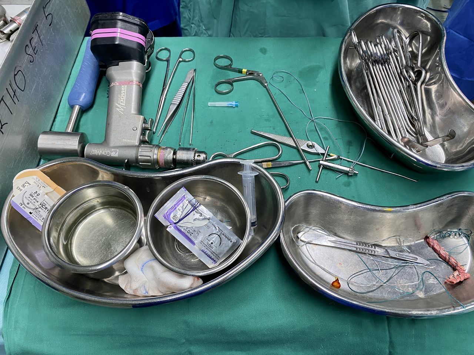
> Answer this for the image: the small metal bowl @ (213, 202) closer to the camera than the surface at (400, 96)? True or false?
True.
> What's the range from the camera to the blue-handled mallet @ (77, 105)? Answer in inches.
19.4 inches.
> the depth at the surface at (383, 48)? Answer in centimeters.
51.9 centimeters.
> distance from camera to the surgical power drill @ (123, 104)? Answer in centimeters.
46.6 centimeters.
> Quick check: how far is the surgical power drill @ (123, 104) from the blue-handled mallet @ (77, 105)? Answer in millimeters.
77 millimeters.
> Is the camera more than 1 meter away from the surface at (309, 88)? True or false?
False.
